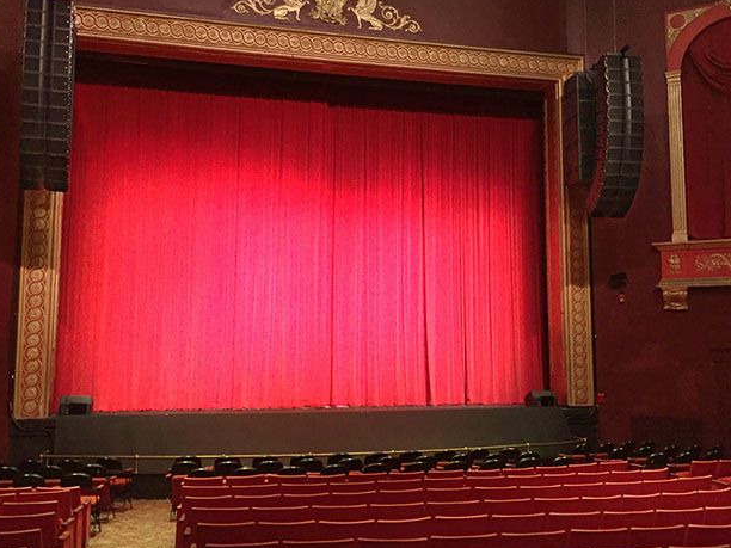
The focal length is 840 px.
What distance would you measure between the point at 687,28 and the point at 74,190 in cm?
971

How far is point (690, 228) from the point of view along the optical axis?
12.5 metres

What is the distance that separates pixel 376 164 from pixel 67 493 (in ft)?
30.3

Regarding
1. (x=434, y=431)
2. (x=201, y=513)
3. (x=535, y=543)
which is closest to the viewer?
(x=535, y=543)

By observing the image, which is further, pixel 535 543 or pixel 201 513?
pixel 201 513

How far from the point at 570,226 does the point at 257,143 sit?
5298 millimetres

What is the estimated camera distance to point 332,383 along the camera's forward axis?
45.1 feet

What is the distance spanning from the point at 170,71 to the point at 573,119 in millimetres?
6375

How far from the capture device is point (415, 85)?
1376 centimetres

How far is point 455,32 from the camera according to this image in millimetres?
12997

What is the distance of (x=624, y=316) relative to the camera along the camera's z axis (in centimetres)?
1294

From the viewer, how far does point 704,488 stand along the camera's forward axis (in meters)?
6.84

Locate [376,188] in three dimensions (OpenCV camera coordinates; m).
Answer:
(0.20, -1.49, 14.48)

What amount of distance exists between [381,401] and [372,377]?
0.42 meters

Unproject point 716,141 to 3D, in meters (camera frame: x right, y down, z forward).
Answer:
(5.23, -1.98, 12.45)

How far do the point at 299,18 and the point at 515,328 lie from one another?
632 centimetres

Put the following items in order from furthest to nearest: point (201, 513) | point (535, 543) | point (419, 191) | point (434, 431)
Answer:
point (419, 191) → point (434, 431) → point (201, 513) → point (535, 543)

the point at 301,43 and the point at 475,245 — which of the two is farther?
the point at 475,245

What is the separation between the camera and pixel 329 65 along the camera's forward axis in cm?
1248

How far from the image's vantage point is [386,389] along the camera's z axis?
14004 millimetres

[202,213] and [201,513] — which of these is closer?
[201,513]

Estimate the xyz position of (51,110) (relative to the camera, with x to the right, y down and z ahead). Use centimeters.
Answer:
(-373, -195, 994)

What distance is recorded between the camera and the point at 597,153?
11.8m
